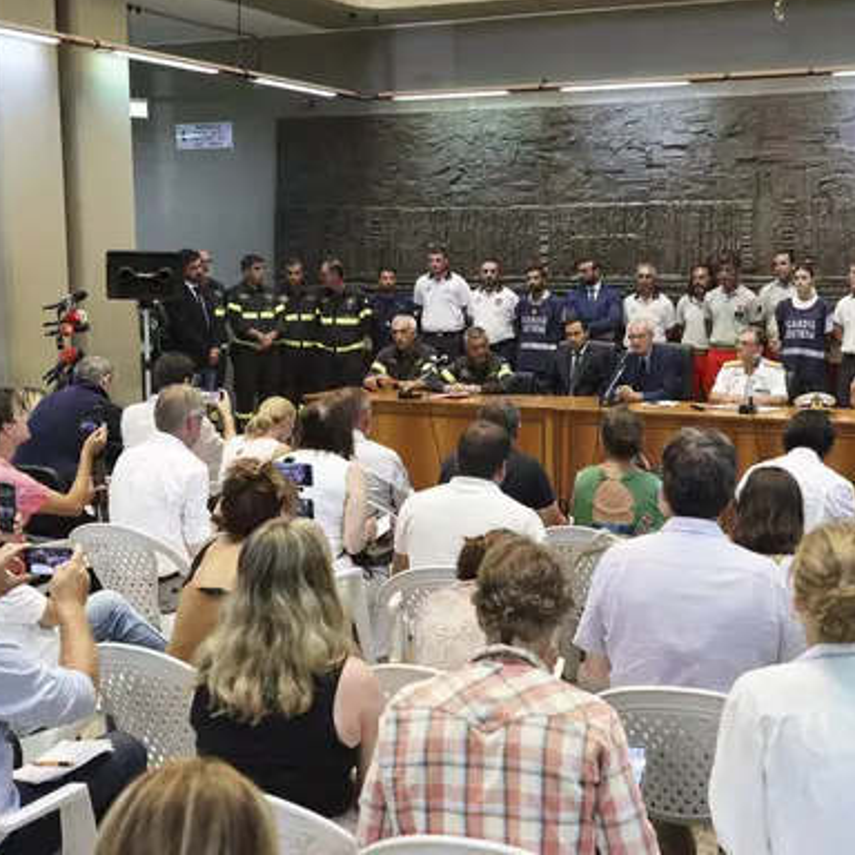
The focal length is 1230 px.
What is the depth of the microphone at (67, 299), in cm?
894.5
